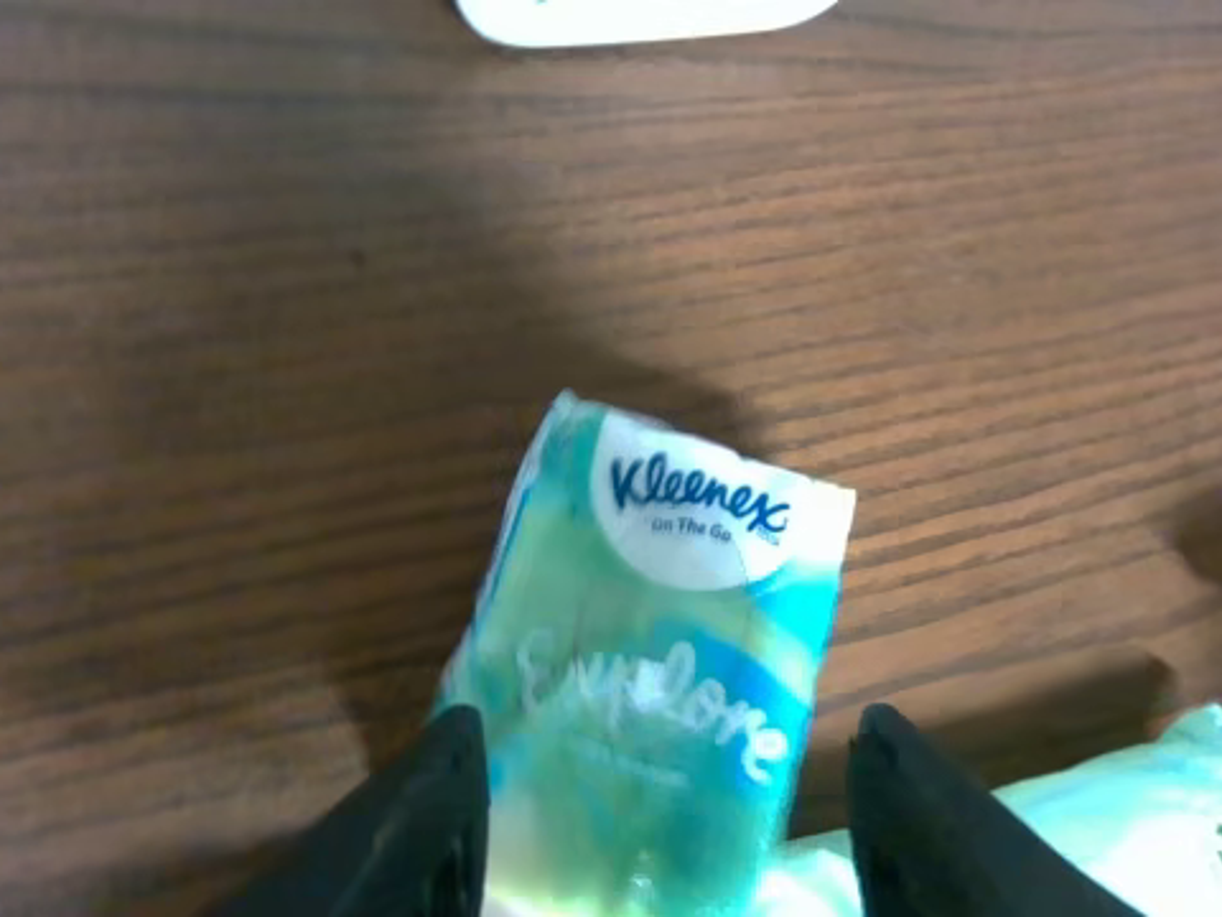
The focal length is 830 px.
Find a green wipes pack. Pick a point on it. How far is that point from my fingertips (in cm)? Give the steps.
Where the fingertips would meet: at (652, 752), depth ≈ 9.5 cm
Green wipes pack: at (635, 666), depth ≈ 11.5 cm
Ahead = object depth - fingertip depth = 11.5 - 9.5 = 2.0 cm
Right of the fingertips ≈ -0.3 cm
Down from the fingertips ≈ -0.5 cm
Distance = √(ahead² + right² + down²) = √(2.0² + (-0.3)² + (-0.5)²) = 2.1 cm
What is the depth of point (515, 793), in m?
0.112
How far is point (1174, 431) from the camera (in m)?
0.201
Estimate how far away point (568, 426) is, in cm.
12.7
